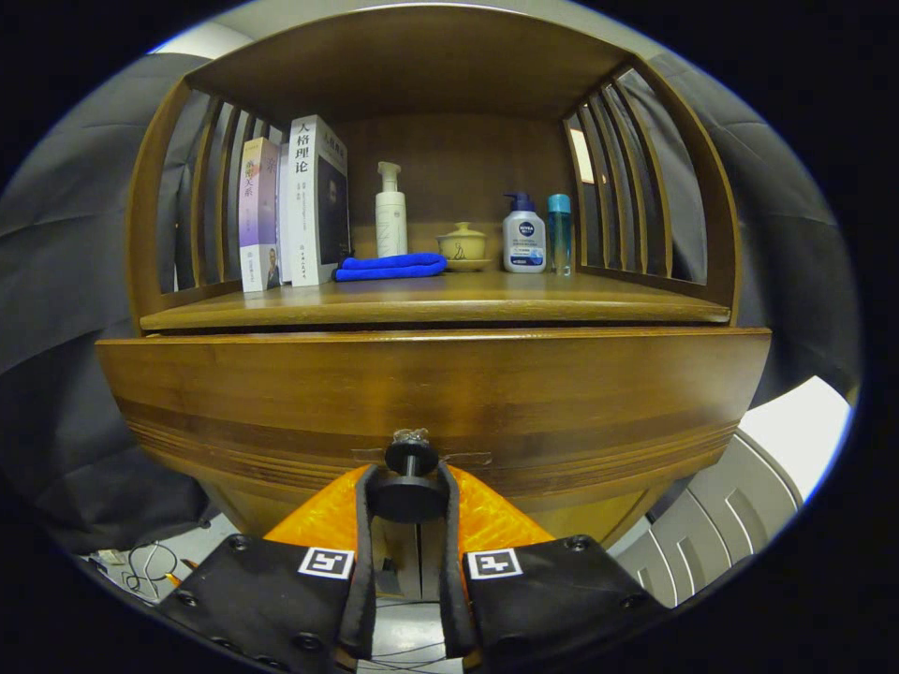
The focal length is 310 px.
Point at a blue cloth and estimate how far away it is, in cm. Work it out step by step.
Position in the image: (410, 265)
Endpoints: (336, 270), (446, 263)
Size in the image = √((446 - 336)² + (270 - 263)²) = 110 px
True size ≈ 13.4 cm
Distance from the camera = focal length × true size / size in the image = 310 × 13.4 / 110 = 37.8 cm
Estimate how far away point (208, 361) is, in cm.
15.2
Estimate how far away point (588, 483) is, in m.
0.154
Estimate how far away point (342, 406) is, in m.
0.149
